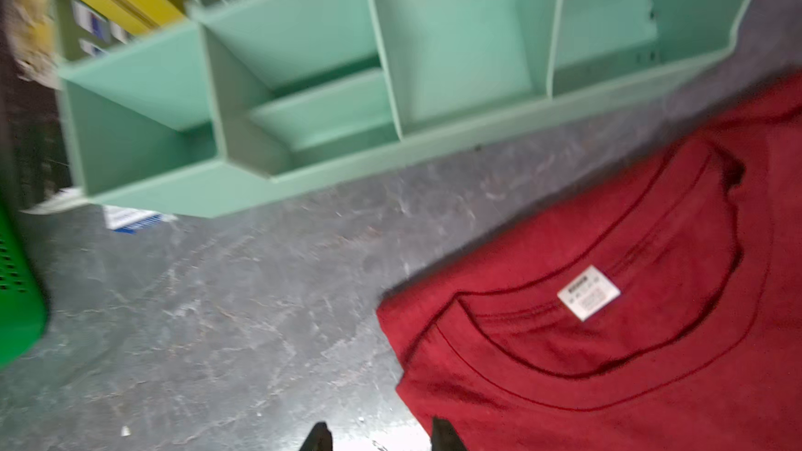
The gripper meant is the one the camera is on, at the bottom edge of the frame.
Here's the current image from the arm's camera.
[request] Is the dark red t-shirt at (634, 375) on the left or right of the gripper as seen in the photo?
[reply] right
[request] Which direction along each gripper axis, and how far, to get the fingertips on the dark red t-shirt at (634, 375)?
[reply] right 15.0 centimeters / down 4.7 centimeters / forward 7.4 centimeters
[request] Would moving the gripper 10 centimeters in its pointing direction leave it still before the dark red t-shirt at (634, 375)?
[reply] no
